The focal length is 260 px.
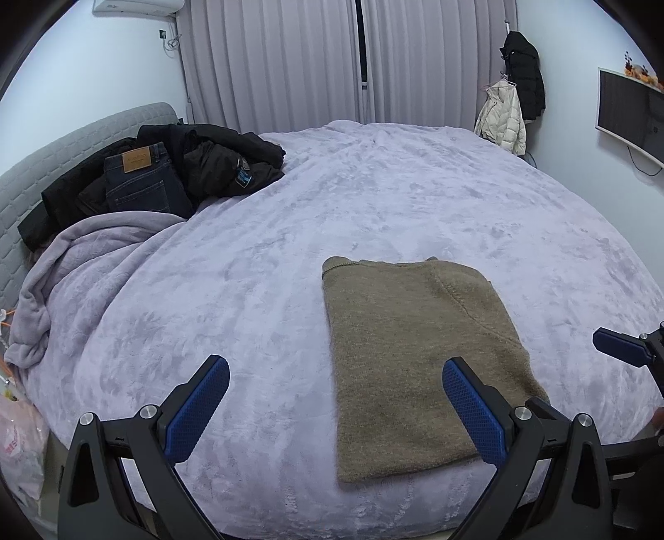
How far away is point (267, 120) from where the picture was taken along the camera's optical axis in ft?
5.40

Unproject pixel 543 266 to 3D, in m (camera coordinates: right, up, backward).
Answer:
(0.379, 0.030, -0.345)

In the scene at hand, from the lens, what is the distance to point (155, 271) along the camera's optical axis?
1.443 feet

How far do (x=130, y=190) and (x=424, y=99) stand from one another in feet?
6.26

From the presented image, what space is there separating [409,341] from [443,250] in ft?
0.80

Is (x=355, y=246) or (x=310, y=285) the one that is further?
(x=355, y=246)

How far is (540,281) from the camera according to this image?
320 mm

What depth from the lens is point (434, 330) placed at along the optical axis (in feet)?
0.81

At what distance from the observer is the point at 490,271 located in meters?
0.36

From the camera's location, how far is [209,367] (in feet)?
0.32

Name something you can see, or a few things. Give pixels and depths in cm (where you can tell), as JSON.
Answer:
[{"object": "bunched lilac blanket", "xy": [79, 258]}, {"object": "lilac bed cover", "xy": [257, 266], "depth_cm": 42.8}, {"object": "plastic bag", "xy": [21, 445]}, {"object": "screen", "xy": [631, 112]}, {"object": "folded tan knit sweater", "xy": [419, 353], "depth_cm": 22.4}]

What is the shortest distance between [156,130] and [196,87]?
1644 millimetres

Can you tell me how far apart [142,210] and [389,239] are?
627 mm

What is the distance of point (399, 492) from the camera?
0.17 meters

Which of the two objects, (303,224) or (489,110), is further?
(489,110)

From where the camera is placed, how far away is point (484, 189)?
0.56 m

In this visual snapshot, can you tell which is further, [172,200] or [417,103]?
[417,103]

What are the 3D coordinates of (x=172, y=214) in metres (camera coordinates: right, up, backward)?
(-0.451, 0.192, -0.592)
